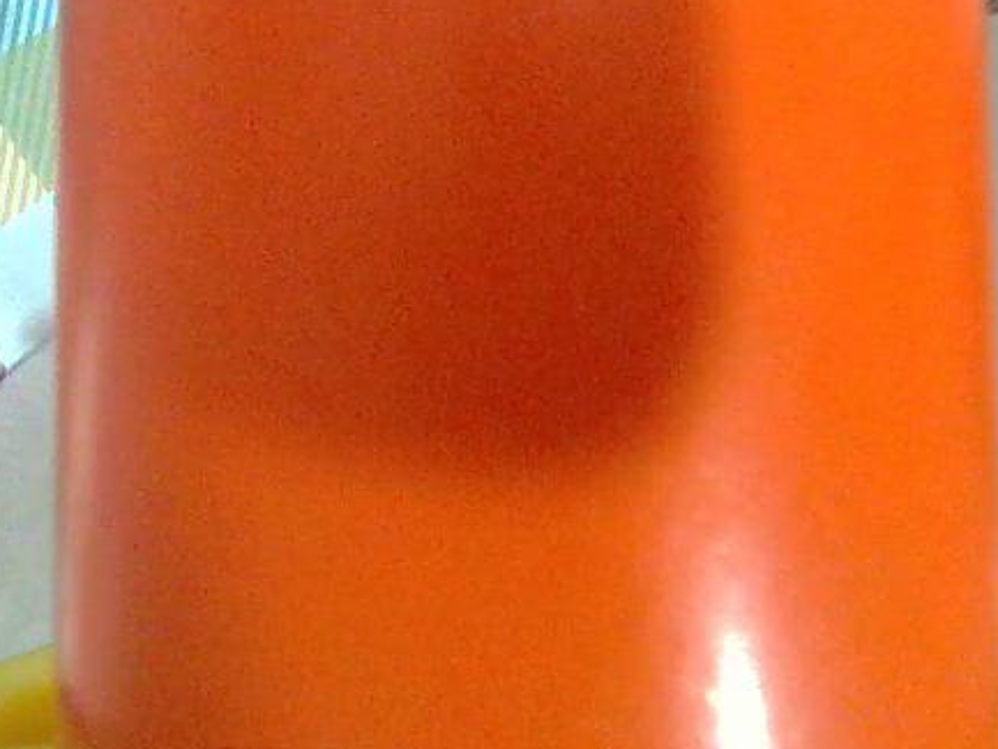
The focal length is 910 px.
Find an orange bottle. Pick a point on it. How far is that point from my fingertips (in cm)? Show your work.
Where the fingertips would meet: at (534, 631), depth ≈ 9.3 cm
Orange bottle: at (526, 344), depth ≈ 4.3 cm
Ahead = object depth − fingertip depth = 4.3 − 9.3 = -5.0 cm
Right of the fingertips ≈ -0.1 cm
Down from the fingertips ≈ -3.3 cm
Total distance = √(ahead² + right² + down²) = √((-5.0)² + (-0.1)² + (-3.3)²) = 6.0 cm
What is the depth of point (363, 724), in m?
0.044
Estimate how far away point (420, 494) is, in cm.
4.3
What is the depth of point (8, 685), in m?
0.067
